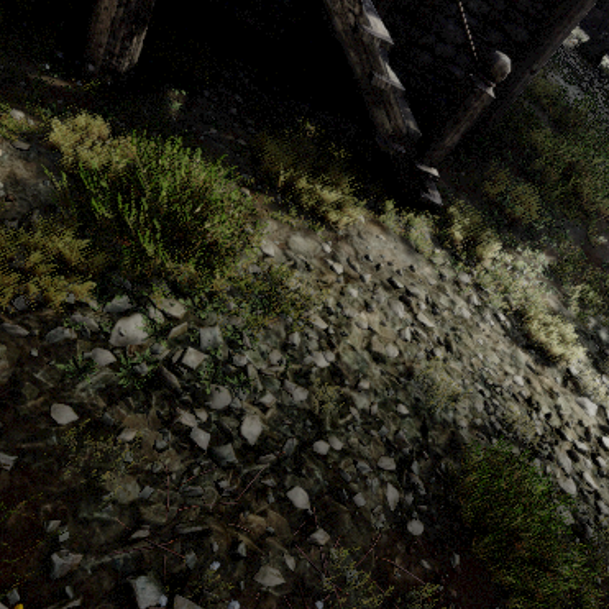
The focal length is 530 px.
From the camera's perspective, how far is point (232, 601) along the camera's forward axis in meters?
2.52

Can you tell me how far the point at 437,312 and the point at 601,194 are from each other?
15.9ft

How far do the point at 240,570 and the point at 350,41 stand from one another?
14.7ft

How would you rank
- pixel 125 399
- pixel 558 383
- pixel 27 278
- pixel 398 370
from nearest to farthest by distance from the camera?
pixel 125 399 < pixel 27 278 < pixel 398 370 < pixel 558 383

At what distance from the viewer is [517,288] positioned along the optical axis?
20.8 feet

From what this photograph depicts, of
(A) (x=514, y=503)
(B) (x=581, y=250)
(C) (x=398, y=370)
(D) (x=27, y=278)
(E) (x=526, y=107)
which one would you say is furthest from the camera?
(E) (x=526, y=107)

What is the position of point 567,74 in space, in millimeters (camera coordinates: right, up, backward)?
(7375, 6390, -14600)

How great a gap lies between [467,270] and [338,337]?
8.32 ft

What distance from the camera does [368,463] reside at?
145 inches

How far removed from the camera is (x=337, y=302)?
4.67m

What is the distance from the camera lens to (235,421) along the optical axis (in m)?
3.39

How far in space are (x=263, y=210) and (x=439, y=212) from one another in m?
2.89

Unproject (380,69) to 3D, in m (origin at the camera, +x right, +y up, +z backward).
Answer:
(0.75, 2.27, -5.18)

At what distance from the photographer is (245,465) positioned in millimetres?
3226

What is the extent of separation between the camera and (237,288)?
4.17m

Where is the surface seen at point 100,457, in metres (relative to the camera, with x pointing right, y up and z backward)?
(-1.09, -0.83, -2.85)

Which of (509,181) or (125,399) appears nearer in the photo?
(125,399)

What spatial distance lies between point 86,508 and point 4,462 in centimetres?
45

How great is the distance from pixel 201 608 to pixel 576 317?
619 centimetres

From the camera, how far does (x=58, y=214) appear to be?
3.50 metres

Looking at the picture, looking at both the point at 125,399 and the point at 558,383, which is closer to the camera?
the point at 125,399

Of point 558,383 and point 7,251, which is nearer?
point 7,251

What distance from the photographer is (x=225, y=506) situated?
300 centimetres
